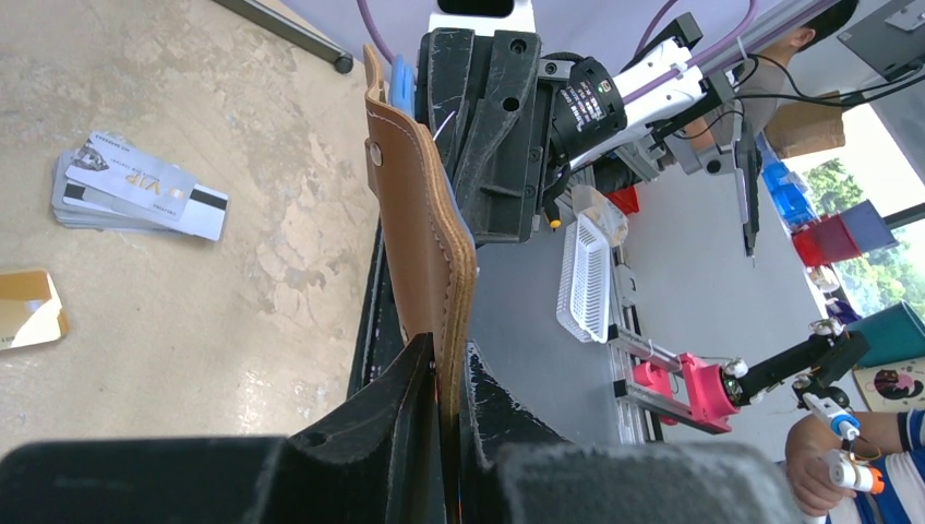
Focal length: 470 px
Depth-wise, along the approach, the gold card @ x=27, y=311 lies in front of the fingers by 11.5 centimeters.
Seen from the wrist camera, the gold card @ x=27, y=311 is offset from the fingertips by 30.5 centimeters to the left.
